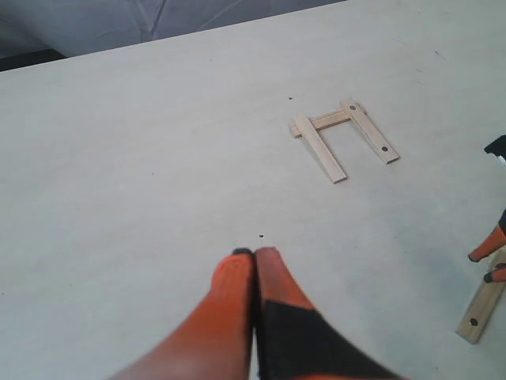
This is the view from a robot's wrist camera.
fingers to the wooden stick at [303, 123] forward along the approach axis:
16 in
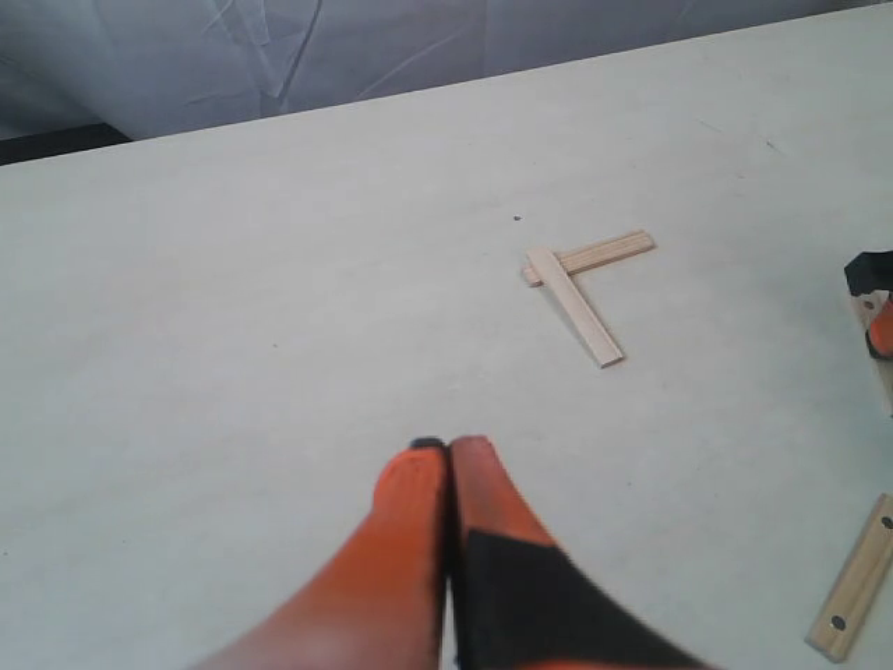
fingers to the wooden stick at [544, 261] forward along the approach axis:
16 in
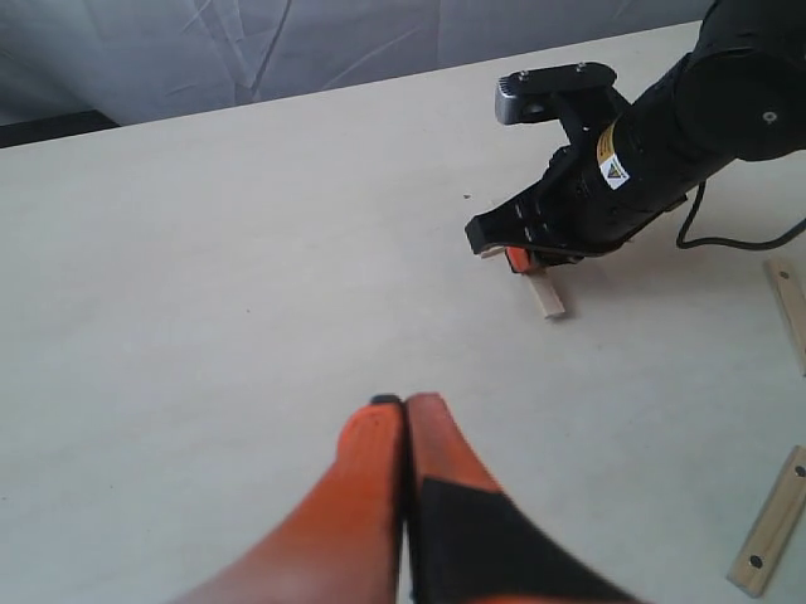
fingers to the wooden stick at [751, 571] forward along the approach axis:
7 in
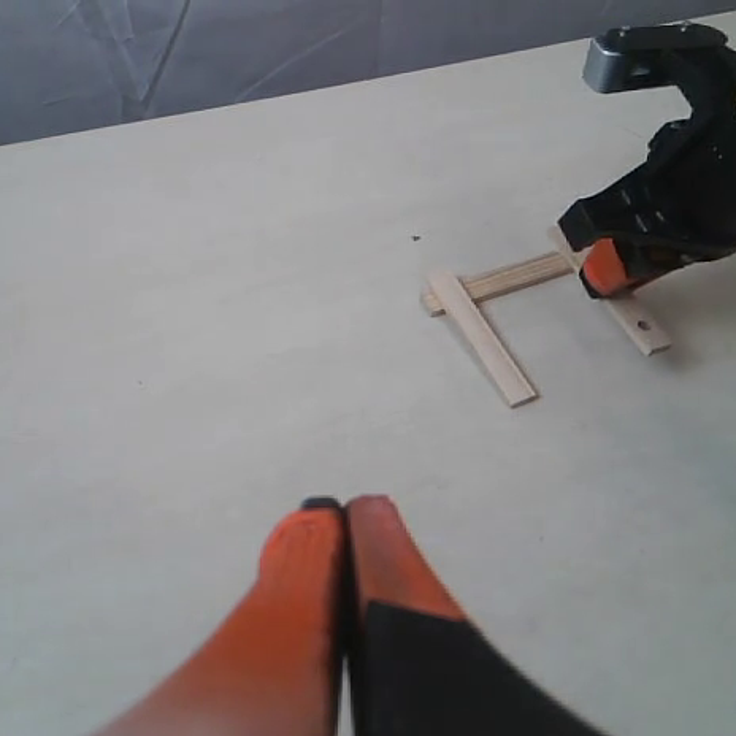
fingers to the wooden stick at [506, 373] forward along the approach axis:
14 in
